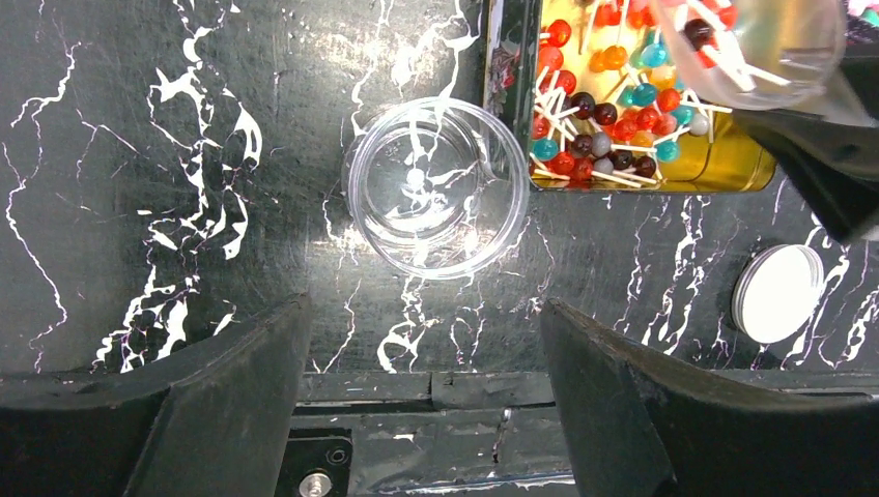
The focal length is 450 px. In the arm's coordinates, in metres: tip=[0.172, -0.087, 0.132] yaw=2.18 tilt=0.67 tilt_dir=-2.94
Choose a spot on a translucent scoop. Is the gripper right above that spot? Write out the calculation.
Translucent scoop: pixel (783, 46)
Going straight down, the gripper lands at: (366, 231)
Gap right in the picture ≈ 0.156 m
Gap up in the picture ≈ 0.090 m
Picture right, in the arm's axes = (cos(yaw), sin(yaw)) = (cos(2.18), sin(2.18)) = (-0.572, 0.820)
Picture up, in the arm's axes = (-sin(yaw), cos(yaw)) = (-0.820, -0.572)
Move = gap right × picture right + gap up × picture up = 0.156 × (-0.572, 0.820) + 0.090 × (-0.820, -0.572) = (-0.163, 0.076) m
New position = tip + move = (0.172, -0.087) + (-0.163, 0.076) = (0.009, -0.011) m
Length of the move = √((-0.163)² + 0.076²) = 0.180 m
Lined up (within 0.02 m)? 0.180 ≥ 0.02, so no
